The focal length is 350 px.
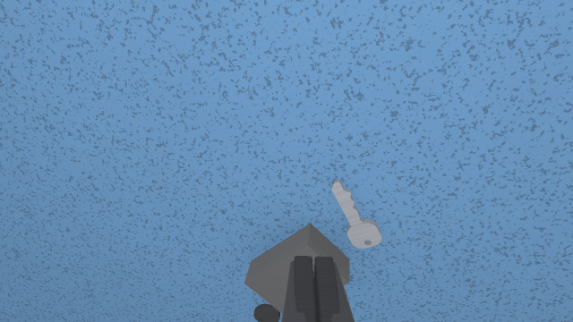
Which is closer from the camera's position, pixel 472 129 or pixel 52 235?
pixel 472 129

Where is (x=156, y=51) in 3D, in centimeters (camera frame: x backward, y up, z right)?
(-16.9, 5.4, -6.4)

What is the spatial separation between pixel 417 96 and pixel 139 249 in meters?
0.21

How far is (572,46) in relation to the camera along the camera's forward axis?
0.14 metres

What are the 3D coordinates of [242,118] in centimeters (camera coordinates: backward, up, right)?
(-18.1, 2.2, -2.3)

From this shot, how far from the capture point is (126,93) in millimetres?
183

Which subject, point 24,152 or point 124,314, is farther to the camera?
point 124,314

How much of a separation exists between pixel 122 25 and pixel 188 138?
63 millimetres

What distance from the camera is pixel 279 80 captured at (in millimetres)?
167

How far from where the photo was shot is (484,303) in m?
0.22

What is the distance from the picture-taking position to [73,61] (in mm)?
179

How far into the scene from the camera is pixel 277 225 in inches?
8.42

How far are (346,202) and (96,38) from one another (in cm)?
15.4

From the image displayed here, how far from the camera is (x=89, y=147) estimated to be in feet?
0.67

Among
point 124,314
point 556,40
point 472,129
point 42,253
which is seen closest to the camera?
point 556,40

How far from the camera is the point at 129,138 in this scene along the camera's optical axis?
0.648 ft

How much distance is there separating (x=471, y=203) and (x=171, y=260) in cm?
19.6

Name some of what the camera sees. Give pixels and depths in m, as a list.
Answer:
- key [357,224]: 0.200 m
- block [278,258]: 0.206 m
